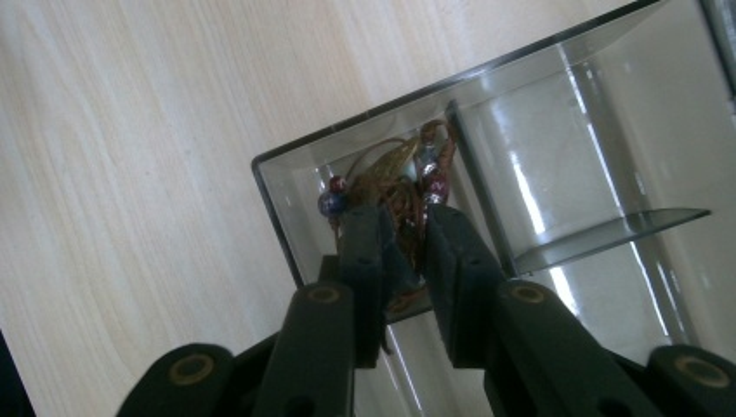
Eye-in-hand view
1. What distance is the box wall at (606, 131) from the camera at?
139 mm
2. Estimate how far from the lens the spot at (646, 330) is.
143 mm
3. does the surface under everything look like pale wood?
yes, it has a light wood grain look.
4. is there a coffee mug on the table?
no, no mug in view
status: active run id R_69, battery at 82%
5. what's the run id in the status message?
the run id is R_69.
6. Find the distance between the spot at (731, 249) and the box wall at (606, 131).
62 mm
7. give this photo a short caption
gripper reaching into a clear divided tray
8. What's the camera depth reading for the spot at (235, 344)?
158 mm
